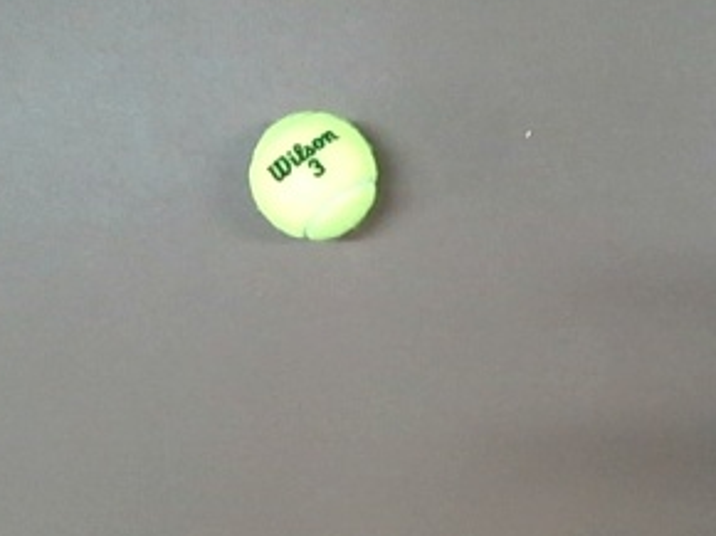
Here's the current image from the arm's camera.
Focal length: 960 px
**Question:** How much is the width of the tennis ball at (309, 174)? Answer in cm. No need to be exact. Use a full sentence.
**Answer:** Width-wise, the tennis ball at (309, 174) comes in at 7 cm.

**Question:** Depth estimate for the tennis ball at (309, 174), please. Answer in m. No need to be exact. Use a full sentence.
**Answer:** From where the picture was taken, the tennis ball at (309, 174) is about 0.50 m away.

